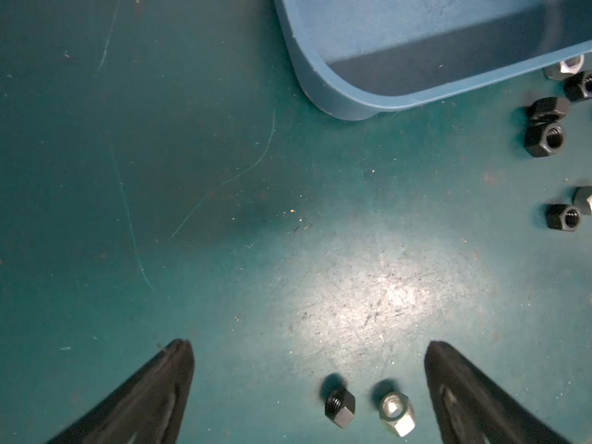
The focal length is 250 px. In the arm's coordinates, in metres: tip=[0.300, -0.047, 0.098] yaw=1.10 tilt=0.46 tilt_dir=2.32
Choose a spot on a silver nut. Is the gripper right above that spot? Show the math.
Silver nut: pixel (396, 406)
Going straight down, the gripper lands at: (289, 284)
Gap right in the picture ≈ 0.083 m
Gap up in the picture ≈ -0.093 m
Picture right, in the arm's axes = (cos(yaw), sin(yaw)) = (cos(1.10), sin(1.10)) = (0.454, 0.891)
Picture up, in the arm's axes = (-sin(yaw), cos(yaw)) = (-0.891, 0.454)
Move = gap right × picture right + gap up × picture up = 0.083 × (0.454, 0.891) + (-0.093) × (-0.891, 0.454) = (0.121, 0.032) m
New position = tip + move = (0.300, -0.047) + (0.121, 0.032) = (0.421, -0.015) m
Distance to move = √(0.121² + 0.032²) = 0.125 m
Lined up (within 0.02 m)? 0.125 ≥ 0.02, so no
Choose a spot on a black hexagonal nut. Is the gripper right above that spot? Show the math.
Black hexagonal nut: pixel (544, 137)
Going straight down, the gripper lands at: (289, 284)
Gap right in the picture ≈ 0.200 m
Gap up in the picture ≈ 0.104 m
Picture right, in the arm's axes = (cos(yaw), sin(yaw)) = (cos(1.10), sin(1.10)) = (0.454, 0.891)
Picture up, in the arm's axes = (-sin(yaw), cos(yaw)) = (-0.891, 0.454)
Move = gap right × picture right + gap up × picture up = 0.200 × (0.454, 0.891) + 0.104 × (-0.891, 0.454) = (-0.002, 0.225) m
New position = tip + move = (0.300, -0.047) + (-0.002, 0.225) = (0.298, 0.178) m
Distance to move = √((-0.002)² + 0.225²) = 0.225 m
Lined up (within 0.02 m)? 0.225 ≥ 0.02, so no
